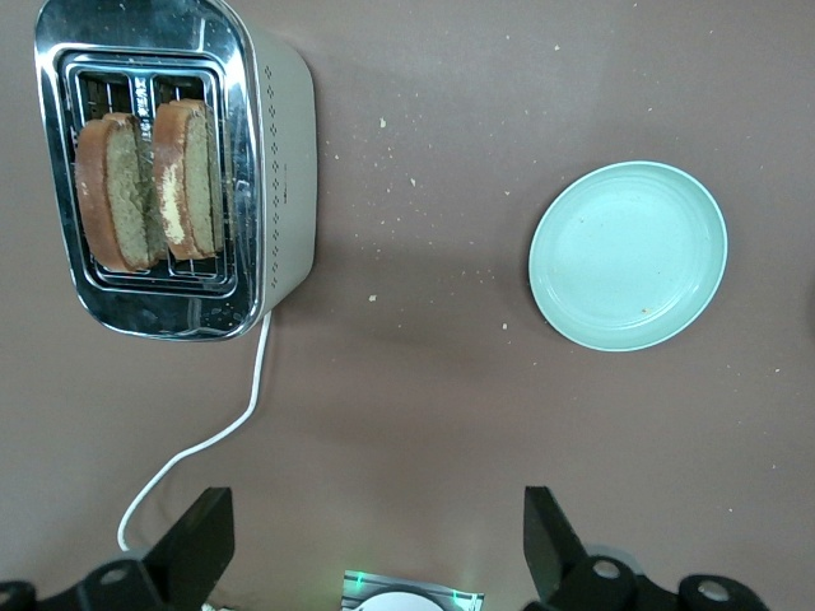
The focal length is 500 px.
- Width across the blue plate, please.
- Probably around 0.196 m.
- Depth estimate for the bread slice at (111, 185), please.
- Maybe 0.310 m.
